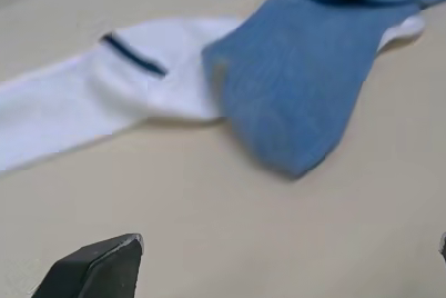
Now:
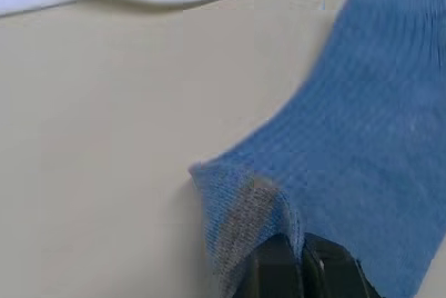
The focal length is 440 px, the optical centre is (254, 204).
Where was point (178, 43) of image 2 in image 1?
[234, 150]
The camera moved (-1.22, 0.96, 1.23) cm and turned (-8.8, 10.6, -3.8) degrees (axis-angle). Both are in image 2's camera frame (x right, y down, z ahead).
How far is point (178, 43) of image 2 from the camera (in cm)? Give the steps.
Match in image 1: (234, 150)
Lens distortion: small
With the camera's turn undone = (234, 150) rotated by (8.8, -10.6, 3.8) degrees = (155, 73)
Parallax in y = 73 - 43 = 30 px
Pixels from centre = 73 - 204 = -131 px
Depth = (focal length * move down - pixels from centre * move ahead) / parallax = (440 * 0.96 - (-131) * 1.23) / 30 = (422.4 - (-161.13)) / 30 = 583.53 / 30 = 19.5 cm
